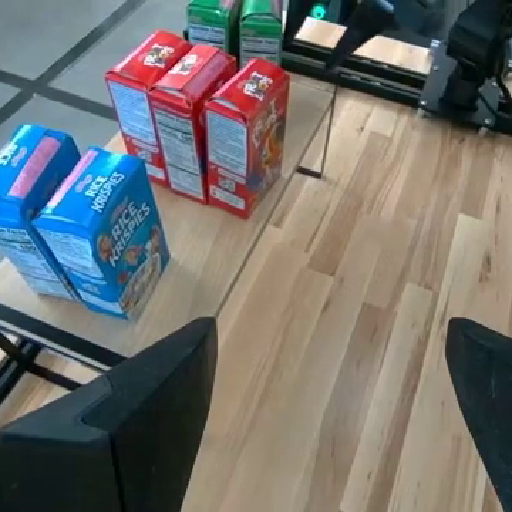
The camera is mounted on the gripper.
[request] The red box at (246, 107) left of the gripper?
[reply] yep
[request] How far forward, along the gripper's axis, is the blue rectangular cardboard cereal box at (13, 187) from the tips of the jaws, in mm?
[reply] 195
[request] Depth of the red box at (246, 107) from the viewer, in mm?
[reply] 350
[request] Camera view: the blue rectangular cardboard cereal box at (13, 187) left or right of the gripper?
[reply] left
